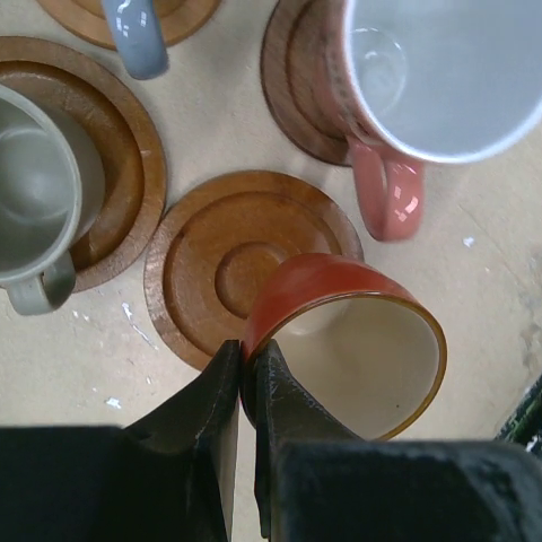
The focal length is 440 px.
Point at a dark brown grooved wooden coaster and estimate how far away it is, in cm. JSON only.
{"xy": [226, 236], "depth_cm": 21.1}
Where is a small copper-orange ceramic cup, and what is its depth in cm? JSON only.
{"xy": [361, 344], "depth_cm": 16.6}
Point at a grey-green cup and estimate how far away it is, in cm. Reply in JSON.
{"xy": [7, 174], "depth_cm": 18.6}
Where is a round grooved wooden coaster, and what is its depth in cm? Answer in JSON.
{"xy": [290, 47], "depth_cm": 19.4}
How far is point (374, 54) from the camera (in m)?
0.20
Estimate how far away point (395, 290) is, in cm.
12.7
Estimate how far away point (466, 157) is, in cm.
12.7
